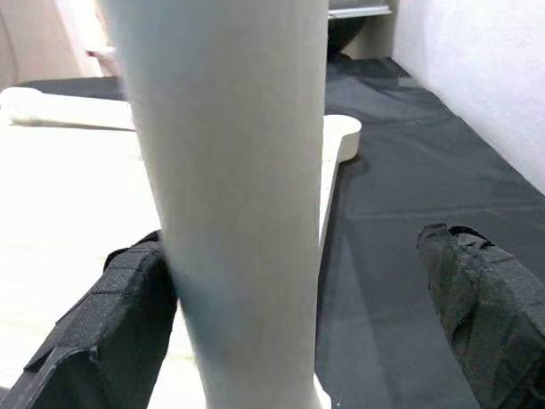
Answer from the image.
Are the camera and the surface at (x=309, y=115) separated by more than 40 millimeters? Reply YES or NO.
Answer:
YES
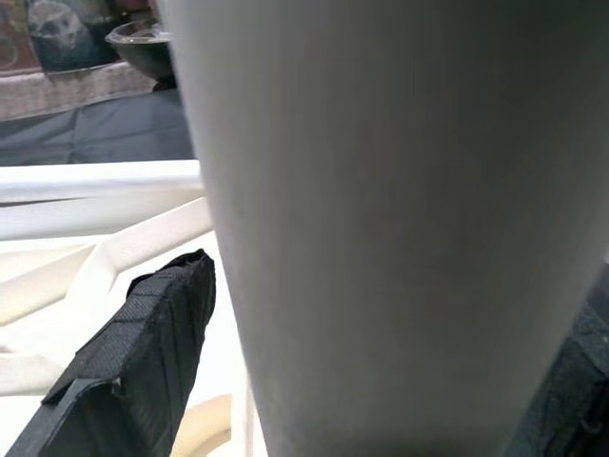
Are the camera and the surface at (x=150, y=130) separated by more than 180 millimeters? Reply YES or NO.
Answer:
YES
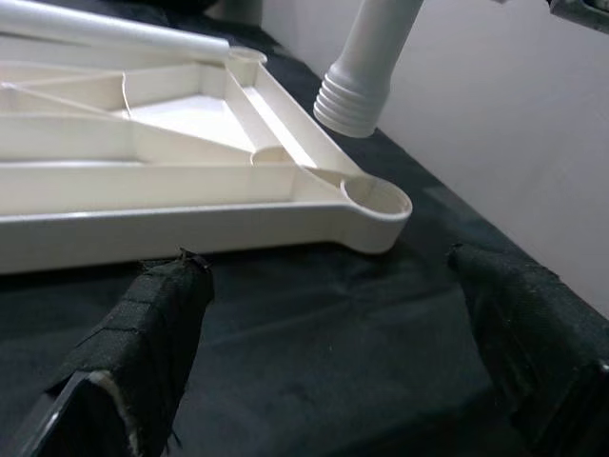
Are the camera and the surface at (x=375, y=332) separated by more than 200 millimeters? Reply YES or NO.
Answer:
YES
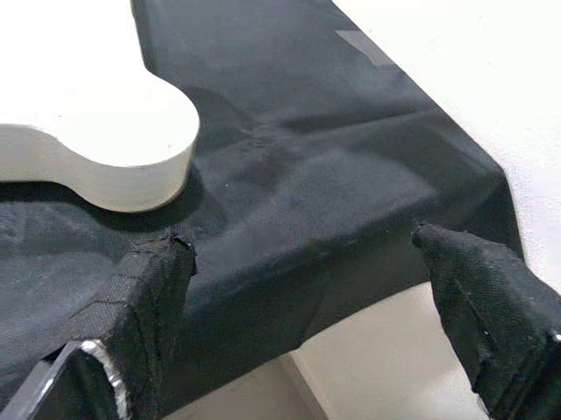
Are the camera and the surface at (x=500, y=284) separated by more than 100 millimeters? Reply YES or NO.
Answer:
NO
